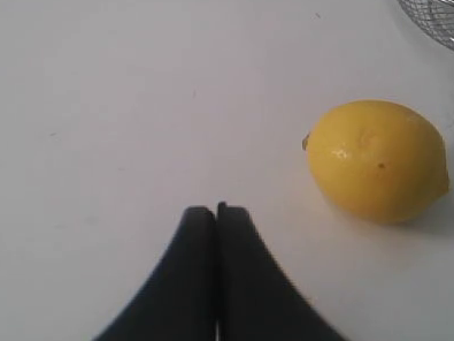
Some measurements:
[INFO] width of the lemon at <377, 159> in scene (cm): 6
